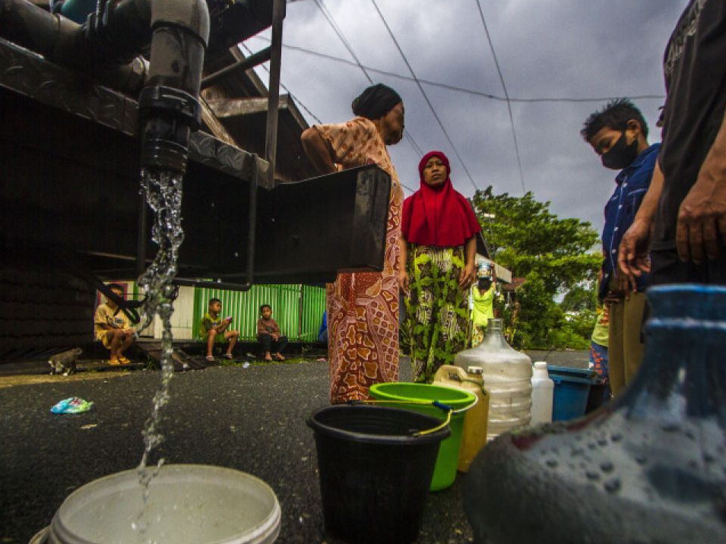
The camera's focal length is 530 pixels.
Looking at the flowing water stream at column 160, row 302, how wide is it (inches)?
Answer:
I'd say 1.9 in.
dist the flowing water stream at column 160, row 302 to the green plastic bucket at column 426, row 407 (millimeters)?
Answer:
Just about 751 mm.
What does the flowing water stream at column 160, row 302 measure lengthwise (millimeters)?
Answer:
Around 718 mm, longest side.
